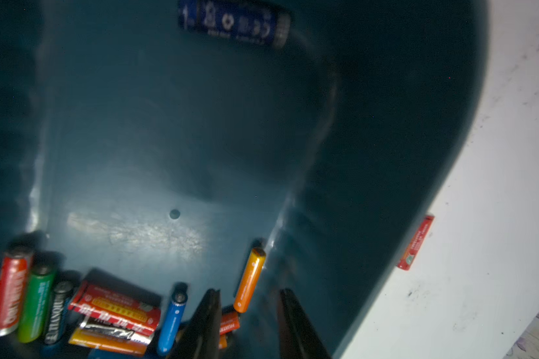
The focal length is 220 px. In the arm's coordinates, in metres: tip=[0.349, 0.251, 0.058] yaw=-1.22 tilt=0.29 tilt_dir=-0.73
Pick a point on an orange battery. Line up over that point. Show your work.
Orange battery: pixel (250, 276)
Where the gripper would land: (226, 238)
Gap right in the picture ≈ 0.014 m
Gap up in the picture ≈ -0.026 m
Picture right, in the arm's axes = (cos(yaw), sin(yaw)) = (cos(-1.22), sin(-1.22)) = (0.344, -0.939)
Picture up, in the arm's axes = (-sin(yaw), cos(yaw)) = (0.939, 0.344)
Move = gap right × picture right + gap up × picture up = 0.014 × (0.344, -0.939) + (-0.026) × (0.939, 0.344) = (-0.020, -0.022) m
New position = tip + move = (0.349, 0.251) + (-0.020, -0.022) = (0.329, 0.229) m
Distance to move = √((-0.020)² + (-0.022)²) = 0.030 m
Lined up to begin with (within 0.02 m)? 0.030 ≥ 0.02, so no
